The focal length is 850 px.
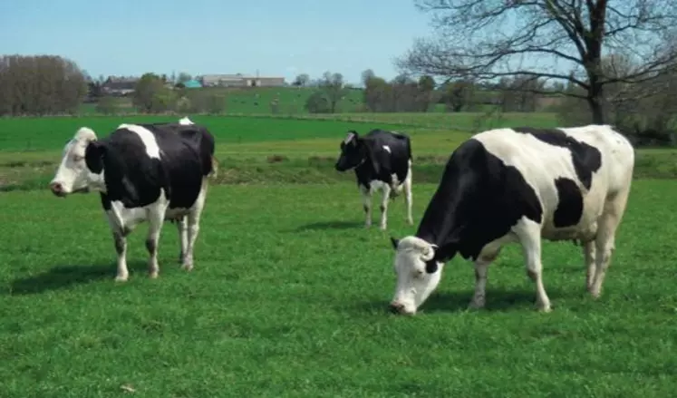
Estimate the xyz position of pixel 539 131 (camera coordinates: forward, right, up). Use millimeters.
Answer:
(11445, 2708, 915)

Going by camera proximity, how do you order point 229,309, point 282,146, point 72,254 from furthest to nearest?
1. point 282,146
2. point 72,254
3. point 229,309

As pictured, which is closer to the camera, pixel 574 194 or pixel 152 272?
pixel 574 194

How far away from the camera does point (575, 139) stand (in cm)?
1143

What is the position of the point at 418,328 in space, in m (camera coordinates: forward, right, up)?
(9.24, 0.87, -1.41)

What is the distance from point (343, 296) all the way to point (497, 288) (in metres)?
2.25

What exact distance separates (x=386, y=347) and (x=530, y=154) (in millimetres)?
3496

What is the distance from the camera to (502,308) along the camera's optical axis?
10.7 metres

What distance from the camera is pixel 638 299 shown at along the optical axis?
10.9m

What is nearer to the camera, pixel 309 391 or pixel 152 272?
pixel 309 391

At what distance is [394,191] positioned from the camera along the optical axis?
2161 centimetres

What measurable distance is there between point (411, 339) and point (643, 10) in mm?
30436

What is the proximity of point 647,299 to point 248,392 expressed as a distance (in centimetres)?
593

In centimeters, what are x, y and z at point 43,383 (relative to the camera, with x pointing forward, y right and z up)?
(777, -270, -169)

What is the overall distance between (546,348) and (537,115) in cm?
6265

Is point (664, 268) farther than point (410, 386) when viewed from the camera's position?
Yes

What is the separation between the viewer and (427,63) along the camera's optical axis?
37500mm

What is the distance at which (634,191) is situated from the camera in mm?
31750

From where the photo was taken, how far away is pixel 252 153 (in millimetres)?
52312

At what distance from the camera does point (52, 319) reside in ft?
34.3

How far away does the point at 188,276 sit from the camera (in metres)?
13.5

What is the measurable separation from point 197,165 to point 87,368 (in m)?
7.00

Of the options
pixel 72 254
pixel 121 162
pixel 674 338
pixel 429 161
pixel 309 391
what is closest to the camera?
pixel 309 391
